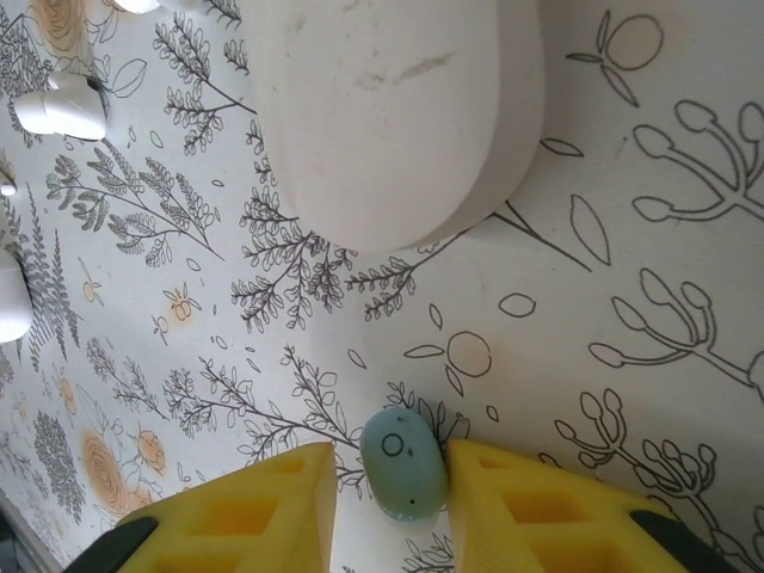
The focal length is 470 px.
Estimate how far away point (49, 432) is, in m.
0.244
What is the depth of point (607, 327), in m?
0.072
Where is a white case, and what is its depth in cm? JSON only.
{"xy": [382, 108], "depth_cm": 5.8}
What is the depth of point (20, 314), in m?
0.211
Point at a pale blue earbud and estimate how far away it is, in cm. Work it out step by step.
Pixel: (405, 467)
Endpoints: (390, 408), (417, 519)
Apparent size = √((417 − 390)² + (519 − 408)²) = 114 px
Actual size ≈ 2.1 cm
Depth = focal length × actual size / apparent size = 470 × 2.1 / 114 = 8.7 cm
